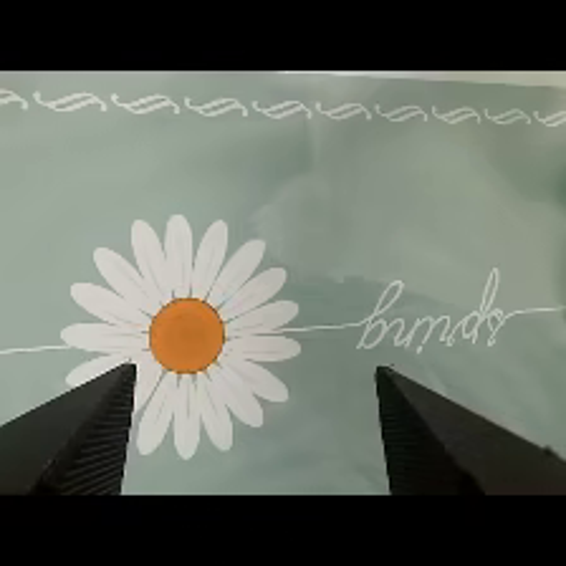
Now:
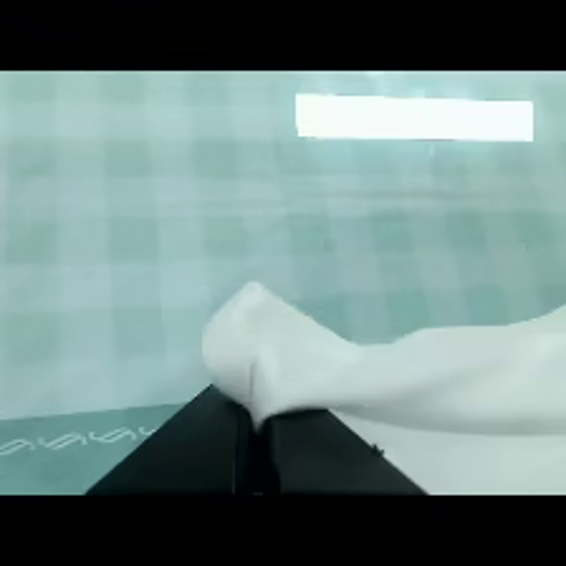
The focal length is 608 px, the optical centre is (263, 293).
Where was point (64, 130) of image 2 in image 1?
out of view
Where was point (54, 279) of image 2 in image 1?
out of view
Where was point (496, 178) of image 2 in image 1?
out of view
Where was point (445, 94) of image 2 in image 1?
out of view
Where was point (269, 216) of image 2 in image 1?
out of view
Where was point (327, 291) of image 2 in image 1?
out of view
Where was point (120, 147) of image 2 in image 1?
out of view
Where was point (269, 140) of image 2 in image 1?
out of view
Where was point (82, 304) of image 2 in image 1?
out of view
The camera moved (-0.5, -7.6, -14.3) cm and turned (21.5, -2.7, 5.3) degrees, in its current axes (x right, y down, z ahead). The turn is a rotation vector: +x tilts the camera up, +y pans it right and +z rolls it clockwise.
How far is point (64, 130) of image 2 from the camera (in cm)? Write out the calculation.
In image 1: out of view, so can't triangulate
Estimated depth ≈ 49.6 cm
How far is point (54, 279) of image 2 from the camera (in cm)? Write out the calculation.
In image 1: out of view, so can't triangulate
Estimated depth ≈ 45.2 cm
